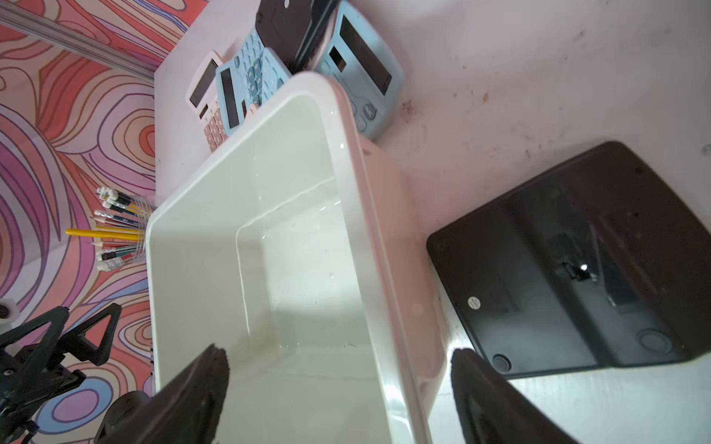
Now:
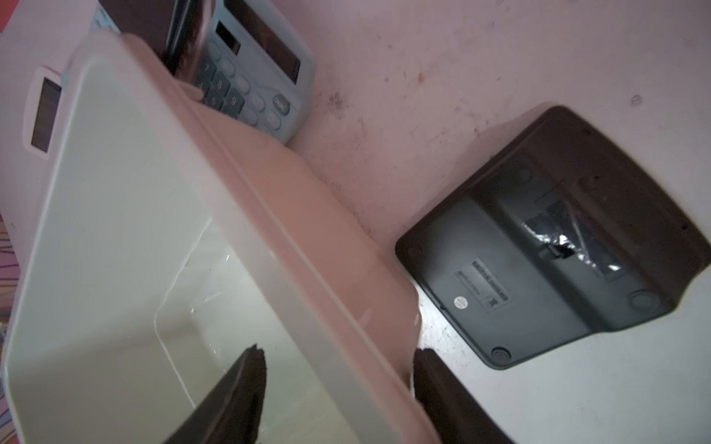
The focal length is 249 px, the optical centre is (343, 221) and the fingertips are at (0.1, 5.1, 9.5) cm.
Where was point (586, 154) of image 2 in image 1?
[627, 188]
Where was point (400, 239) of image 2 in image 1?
[433, 234]
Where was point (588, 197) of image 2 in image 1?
[615, 229]
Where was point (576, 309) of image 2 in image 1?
[584, 336]
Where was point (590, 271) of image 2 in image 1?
[603, 298]
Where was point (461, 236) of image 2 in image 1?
[487, 240]
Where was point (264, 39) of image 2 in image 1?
[364, 60]
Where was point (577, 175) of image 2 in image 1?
[613, 207]
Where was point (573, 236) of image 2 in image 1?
[592, 261]
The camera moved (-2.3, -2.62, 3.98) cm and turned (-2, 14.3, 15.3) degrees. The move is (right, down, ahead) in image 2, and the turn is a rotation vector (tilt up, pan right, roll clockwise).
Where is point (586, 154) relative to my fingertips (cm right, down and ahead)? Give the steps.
Same point in image 1: (627, 188)
Lens distortion: small
Without the rotation = (627, 188) rotated by (2, -14.3, -15.3) degrees = (501, 134)
Shift in x = 501 - 586 = -85 px
Pixels from centre = 501 - 343 = 158 px
Depth = (focal length * move right - pixels from centre * move ahead) / shift = (249 * (-2.3) - 158 * 3.98) / (-85) = (-572.7 - 628.84) / (-85) = -1201.54 / (-85) = 14.1 cm
Right of the camera: about 13.8 cm
Down from the camera: about -3.6 cm
From the fingertips = (right, down, depth) - fingertips = (13.8, -3.6, 14.1) - (0.1, 5.1, 9.5) = (13.7, -8.7, 4.6) cm
Between the fingers? no
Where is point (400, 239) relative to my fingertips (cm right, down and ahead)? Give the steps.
Same point in image 1: (433, 234)
Lens distortion: small
Without the rotation = (433, 234) rotated by (2, -14.3, -15.3) degrees = (367, 210)
Shift in x = 367 - 400 = -33 px
Pixels from centre = 367 - 343 = 24 px
Depth = (focal length * move right - pixels from centre * move ahead) / shift = (249 * (-2.3) - 24 * 3.98) / (-33) = (-572.7 - 95.52) / (-33) = -668.22 / (-33) = 20.2 cm
Right of the camera = (x - centre x) * depth / focal length = (400 - 343) * 20.2 / 249 = 4.6 cm
Down from the camera = (y - centre y) * depth / focal length = (239 - 221) * 20.2 / 249 = 1.5 cm
From the fingertips = (right, down, depth) - fingertips = (4.6, 1.5, 20.2) - (0.1, 5.1, 9.5) = (4.5, -3.6, 10.7) cm
Between the fingers? no
